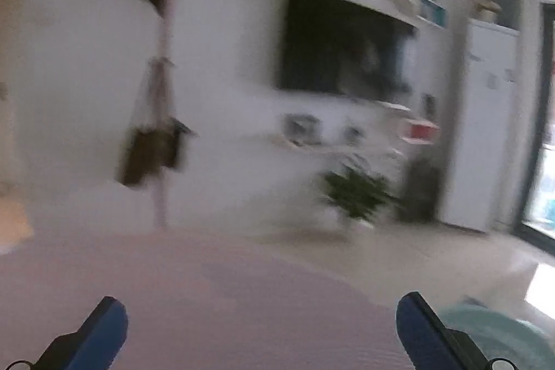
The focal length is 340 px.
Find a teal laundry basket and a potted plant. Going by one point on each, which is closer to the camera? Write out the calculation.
Teal laundry basket: at (499, 335), depth ≈ 41.6 cm
Potted plant: at (359, 194), depth ≈ 200.7 cm
Depths: 41.6 < 200.7
Closer to the camera: teal laundry basket
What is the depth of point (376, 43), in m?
1.910
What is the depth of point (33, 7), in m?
1.132
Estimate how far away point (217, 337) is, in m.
0.254
